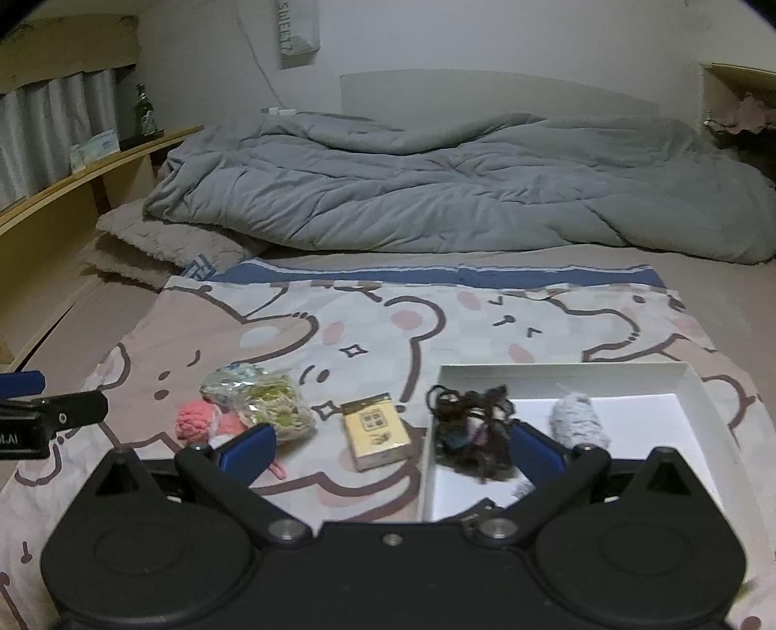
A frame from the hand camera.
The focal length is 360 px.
Prompt: Which way does the white box at (648, 405) travel if it's shoved inward, toward the photo's middle, left or right?
Response: Left.

Prompt: To put the white box at (648, 405) at the image centre by turning the camera, should the camera turn left or right?
Response: Right.

